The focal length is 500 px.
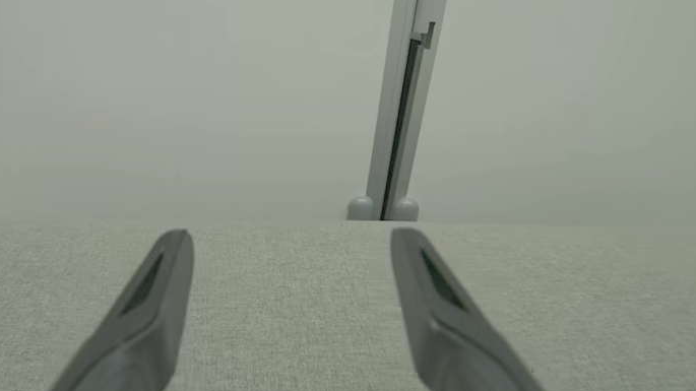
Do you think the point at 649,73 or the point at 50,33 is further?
the point at 649,73

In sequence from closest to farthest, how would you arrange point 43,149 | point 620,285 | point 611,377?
point 611,377 → point 620,285 → point 43,149

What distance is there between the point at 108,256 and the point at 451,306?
12.72 inches

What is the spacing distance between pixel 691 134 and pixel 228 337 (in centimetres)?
83.3

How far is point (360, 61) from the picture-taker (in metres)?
0.685

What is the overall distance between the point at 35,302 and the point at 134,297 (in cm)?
26.4

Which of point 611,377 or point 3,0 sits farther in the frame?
point 3,0

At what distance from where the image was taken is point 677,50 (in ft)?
2.460

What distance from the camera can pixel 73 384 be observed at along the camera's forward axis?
0.064 meters

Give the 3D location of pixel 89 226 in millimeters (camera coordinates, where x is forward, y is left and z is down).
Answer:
(385, 209, 25)

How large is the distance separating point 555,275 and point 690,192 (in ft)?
2.113

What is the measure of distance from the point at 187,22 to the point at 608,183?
0.690 meters

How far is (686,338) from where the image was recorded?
0.330 m

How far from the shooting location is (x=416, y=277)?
0.091 meters

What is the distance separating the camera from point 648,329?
0.335 meters

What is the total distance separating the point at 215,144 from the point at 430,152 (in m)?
0.318

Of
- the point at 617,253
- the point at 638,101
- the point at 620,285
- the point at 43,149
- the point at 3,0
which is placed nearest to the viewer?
the point at 620,285

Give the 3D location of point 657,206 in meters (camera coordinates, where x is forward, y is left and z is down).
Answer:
(0.875, -0.521, 0.019)

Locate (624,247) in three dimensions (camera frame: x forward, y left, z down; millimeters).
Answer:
(461, -246, 46)

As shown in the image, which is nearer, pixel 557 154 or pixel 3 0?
pixel 3 0

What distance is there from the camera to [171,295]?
0.083m

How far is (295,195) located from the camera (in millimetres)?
759

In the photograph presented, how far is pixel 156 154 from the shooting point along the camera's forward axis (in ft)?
2.276
